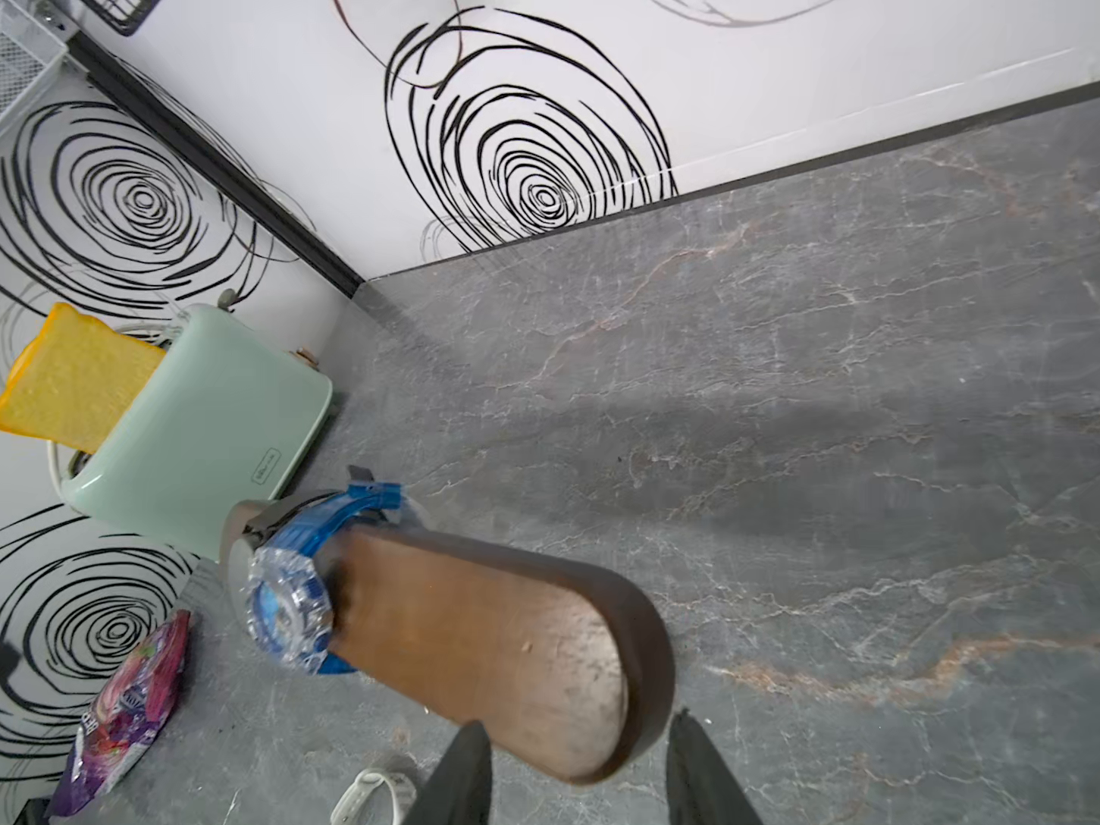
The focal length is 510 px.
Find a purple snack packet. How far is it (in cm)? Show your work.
Pixel: (120, 723)
Edge pixels: (96, 697), (154, 739)
Size in pixels = √((154 - 96)² + (739 - 697)²) = 72 px
Actual size ≈ 7.2 cm
Distance = focal length × actual size / size in pixels = 510 × 7.2 / 72 = 51.0 cm
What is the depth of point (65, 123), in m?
0.579
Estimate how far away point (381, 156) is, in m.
0.577
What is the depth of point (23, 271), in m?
0.564
